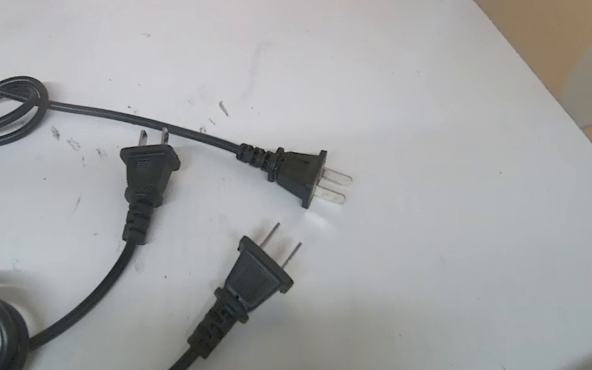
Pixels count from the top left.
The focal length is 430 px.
Operator: what is distance between the spot at pixel (169, 124) and the spot at pixel (125, 42)
Report lengths in centimetres. No need to be exact. Reply in plain English.
Robot: 9 centimetres or so.
Operator: Let me know the depth of the spot at pixel (363, 197). Report lengths in centimetres. No need to be exact. Reply in plain English.
Robot: It's about 24 centimetres away.
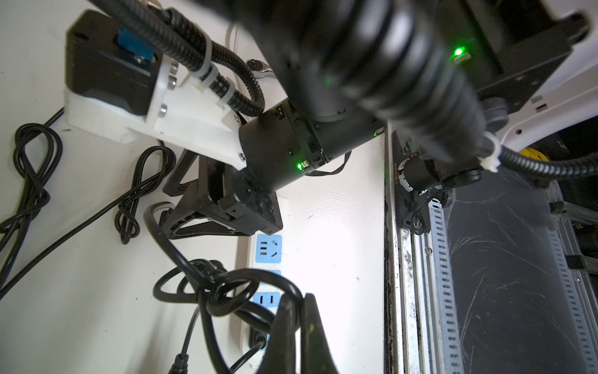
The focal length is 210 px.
Operator: what is distance between the spot at pixel (520, 254) and the spot at pixel (65, 335)
Report lengths in centimetres. No need to be exact. Reply in plain English.
Robot: 77 centimetres or so.
Operator: Let me know the depth of the spot at pixel (270, 275). Report lengths in centimetres. No need to be exact. Reply in plain English.
Robot: It's about 10 centimetres away.
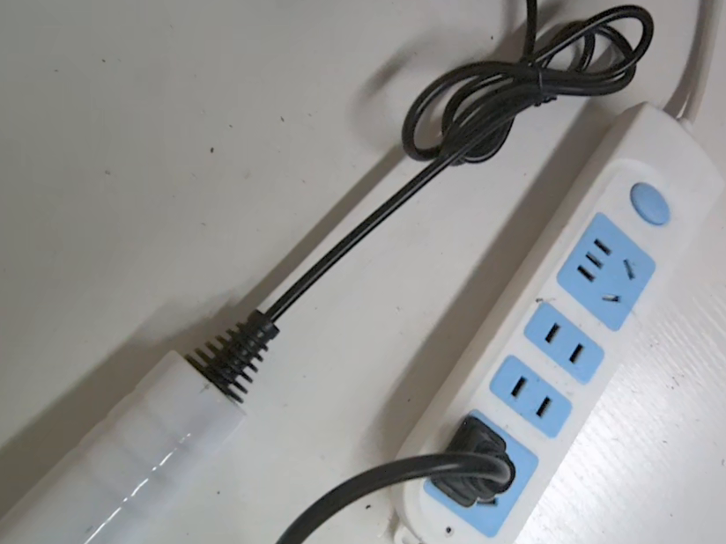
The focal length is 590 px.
Operator: what is distance between the spot at pixel (40, 291) and the spot at pixel (262, 9)
Report lengths in centimetres. No need to be exact. Reply in plain English.
Robot: 12 centimetres or so.
Operator: Let me know the depth of the spot at pixel (540, 316). Report lengths in centimetres. No need to be exact. Reply in plain English.
Robot: It's about 22 centimetres away.
